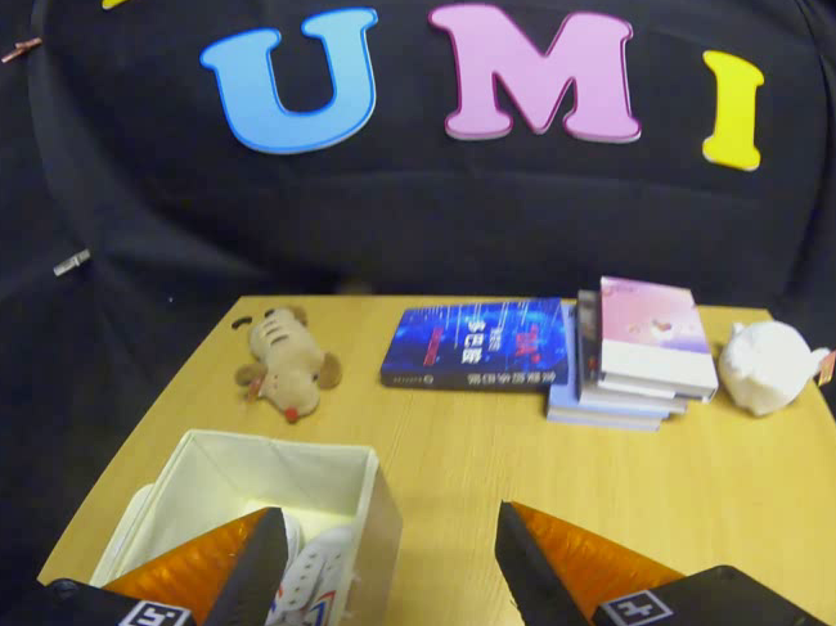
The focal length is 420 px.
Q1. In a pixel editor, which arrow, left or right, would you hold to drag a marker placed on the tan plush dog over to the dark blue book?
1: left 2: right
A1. 2

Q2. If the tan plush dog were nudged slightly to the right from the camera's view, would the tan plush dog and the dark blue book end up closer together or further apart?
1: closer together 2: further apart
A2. 1

